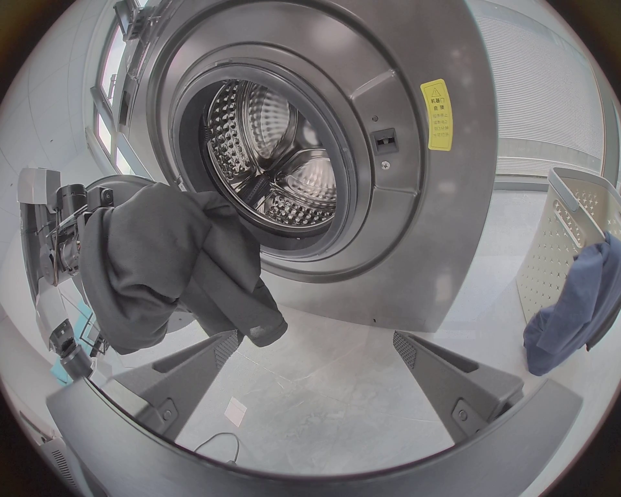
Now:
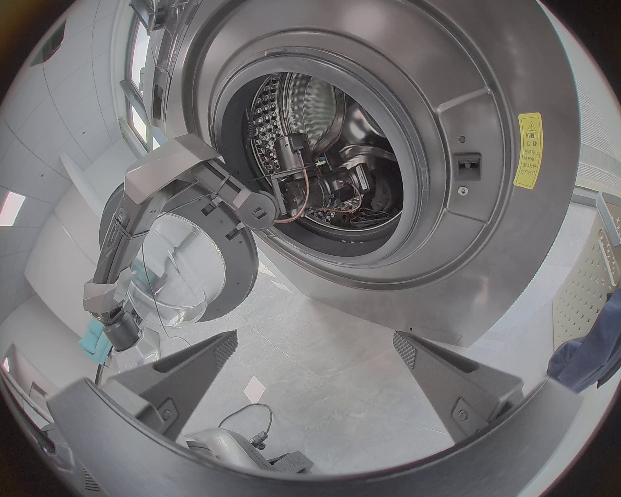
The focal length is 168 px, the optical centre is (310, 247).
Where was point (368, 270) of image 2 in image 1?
[321, 262]
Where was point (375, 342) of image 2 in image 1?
[342, 339]
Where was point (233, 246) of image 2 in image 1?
hidden
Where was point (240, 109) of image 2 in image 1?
[197, 115]
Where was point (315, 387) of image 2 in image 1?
[289, 392]
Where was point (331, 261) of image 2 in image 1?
[285, 257]
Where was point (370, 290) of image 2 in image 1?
[326, 283]
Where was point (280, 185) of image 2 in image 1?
moved
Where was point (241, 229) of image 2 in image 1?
hidden
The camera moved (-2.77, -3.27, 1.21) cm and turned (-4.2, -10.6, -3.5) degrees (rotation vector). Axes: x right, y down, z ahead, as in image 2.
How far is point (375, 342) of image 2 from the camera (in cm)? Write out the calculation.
In image 1: (342, 339)
Lens distortion: too large to triangulate
Estimated depth ~ 44.1 cm
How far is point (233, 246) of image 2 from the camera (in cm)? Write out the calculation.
In image 1: hidden, so can't triangulate
Estimated depth ~ 37.2 cm
